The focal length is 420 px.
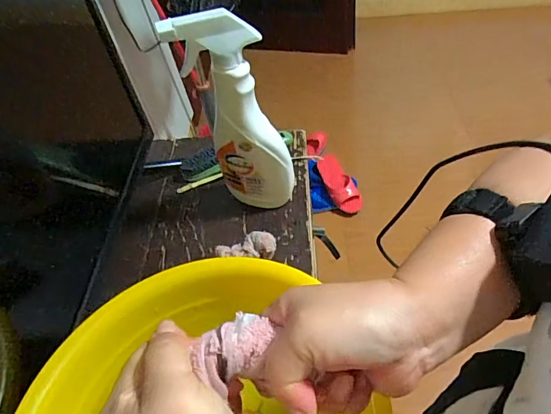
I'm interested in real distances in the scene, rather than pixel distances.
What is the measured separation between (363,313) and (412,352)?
0.108ft

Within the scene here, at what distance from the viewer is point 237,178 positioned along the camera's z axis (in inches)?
21.92

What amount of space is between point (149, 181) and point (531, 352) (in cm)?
53.0

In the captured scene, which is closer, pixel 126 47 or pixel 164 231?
pixel 164 231

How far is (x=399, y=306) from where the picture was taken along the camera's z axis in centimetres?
21.1

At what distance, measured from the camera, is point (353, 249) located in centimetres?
143.9

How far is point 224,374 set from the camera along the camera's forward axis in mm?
232

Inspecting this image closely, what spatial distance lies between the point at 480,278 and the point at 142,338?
32.1 cm

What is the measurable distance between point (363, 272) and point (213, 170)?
0.81 metres

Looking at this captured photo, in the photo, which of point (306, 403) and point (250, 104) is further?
point (250, 104)

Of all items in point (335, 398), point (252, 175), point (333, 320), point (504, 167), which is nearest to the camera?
point (333, 320)

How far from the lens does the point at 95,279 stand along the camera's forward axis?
56.5 cm

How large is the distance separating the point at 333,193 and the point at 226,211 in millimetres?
944

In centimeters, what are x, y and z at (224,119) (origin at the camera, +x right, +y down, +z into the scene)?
(-5.6, -10.0, 49.1)

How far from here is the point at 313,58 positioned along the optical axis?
7.055 feet

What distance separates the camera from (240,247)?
0.52 m

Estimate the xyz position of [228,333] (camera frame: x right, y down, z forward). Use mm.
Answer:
(-23, 66, 235)

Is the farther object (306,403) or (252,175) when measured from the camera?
(252,175)

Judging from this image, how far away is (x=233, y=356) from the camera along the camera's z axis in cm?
23.1

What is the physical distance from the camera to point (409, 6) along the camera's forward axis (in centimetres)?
218.4

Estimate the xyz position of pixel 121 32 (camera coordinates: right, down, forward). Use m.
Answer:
(-0.430, -0.499, 1.260)

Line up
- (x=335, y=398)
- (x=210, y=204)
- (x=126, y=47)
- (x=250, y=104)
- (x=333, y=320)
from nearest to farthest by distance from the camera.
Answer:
(x=333, y=320), (x=335, y=398), (x=250, y=104), (x=210, y=204), (x=126, y=47)
